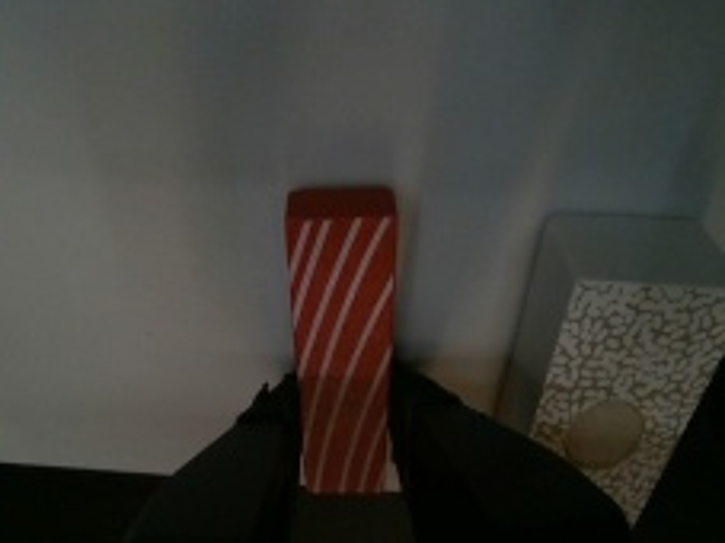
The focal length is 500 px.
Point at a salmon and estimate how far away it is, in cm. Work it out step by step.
Location: (346, 324)
Endpoints: (295, 340), (391, 340)
Span in pixels = 391 - 295 = 96 px
Physical span ≈ 2.3 cm
Distance = focal length · physical span / span in pixels = 500 · 2.3 / 96 = 12.0 cm
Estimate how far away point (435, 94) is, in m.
0.11
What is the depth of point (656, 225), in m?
0.11
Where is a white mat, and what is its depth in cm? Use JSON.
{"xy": [196, 116], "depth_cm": 11.4}
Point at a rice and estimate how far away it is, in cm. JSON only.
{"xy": [624, 365], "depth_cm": 11.1}
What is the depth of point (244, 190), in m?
0.12
